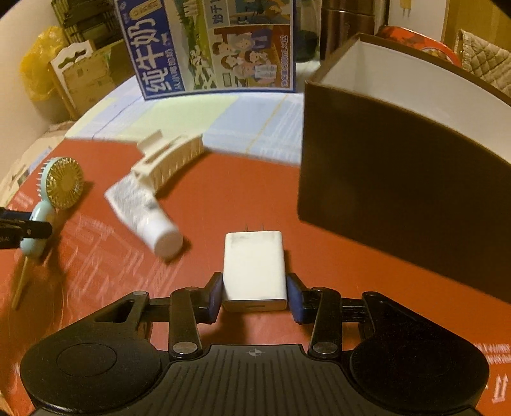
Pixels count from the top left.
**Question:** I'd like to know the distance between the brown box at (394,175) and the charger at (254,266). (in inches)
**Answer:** 4

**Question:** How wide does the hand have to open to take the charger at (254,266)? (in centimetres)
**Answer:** 3

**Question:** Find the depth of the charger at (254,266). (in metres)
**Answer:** 0.13

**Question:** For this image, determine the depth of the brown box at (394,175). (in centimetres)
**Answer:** 12

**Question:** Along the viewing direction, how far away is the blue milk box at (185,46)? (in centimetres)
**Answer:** 29

